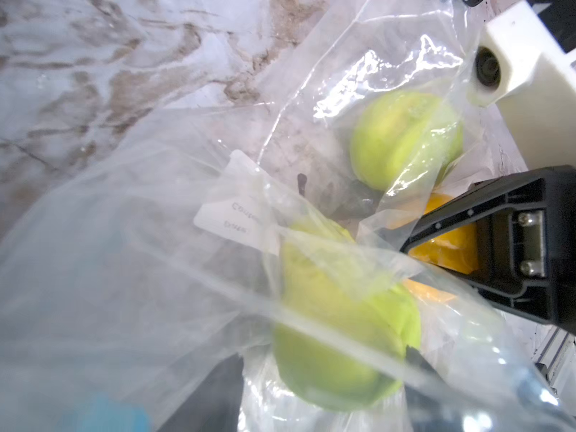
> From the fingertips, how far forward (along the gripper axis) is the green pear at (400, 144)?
About 3.4 inches, forward only.
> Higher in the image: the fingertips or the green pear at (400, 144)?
The green pear at (400, 144) is higher in the image.
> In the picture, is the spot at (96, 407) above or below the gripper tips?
In the picture, the spot at (96, 407) is below the gripper tips.
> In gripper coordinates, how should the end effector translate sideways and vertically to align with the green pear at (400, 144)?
It's 1.8 inches right and 2.4 inches up.
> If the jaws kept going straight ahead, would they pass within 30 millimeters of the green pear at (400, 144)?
no
